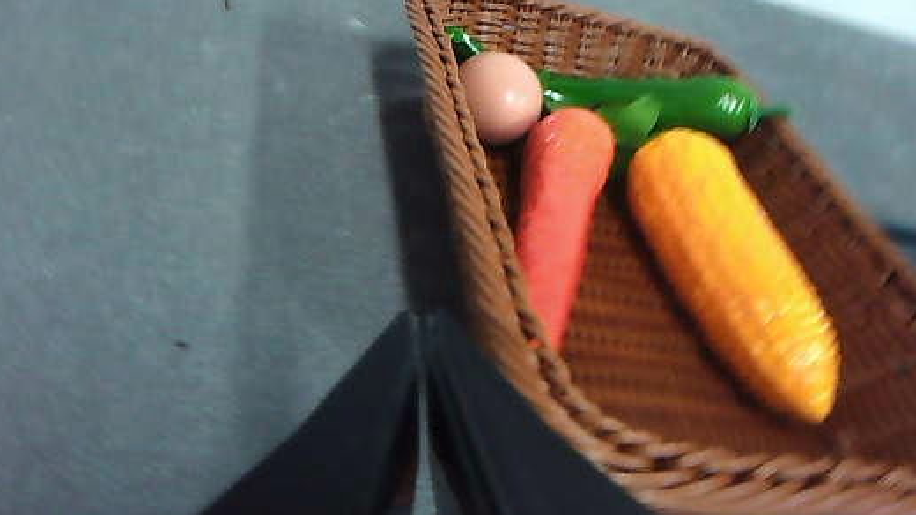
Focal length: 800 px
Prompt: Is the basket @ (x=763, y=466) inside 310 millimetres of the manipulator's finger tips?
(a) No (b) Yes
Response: (b)

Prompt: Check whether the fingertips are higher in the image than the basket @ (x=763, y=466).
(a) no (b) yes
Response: (b)

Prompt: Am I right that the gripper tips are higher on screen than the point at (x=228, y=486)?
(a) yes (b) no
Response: (a)

